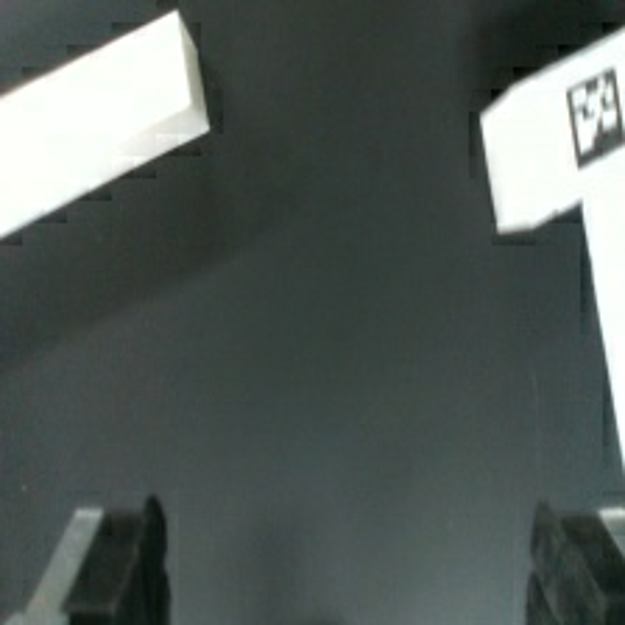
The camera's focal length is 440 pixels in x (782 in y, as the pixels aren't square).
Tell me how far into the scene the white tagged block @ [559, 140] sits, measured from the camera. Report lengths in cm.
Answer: 17 cm
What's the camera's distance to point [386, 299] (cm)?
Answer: 20 cm
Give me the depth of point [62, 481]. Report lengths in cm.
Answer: 20 cm
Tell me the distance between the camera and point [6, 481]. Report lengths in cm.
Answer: 20 cm
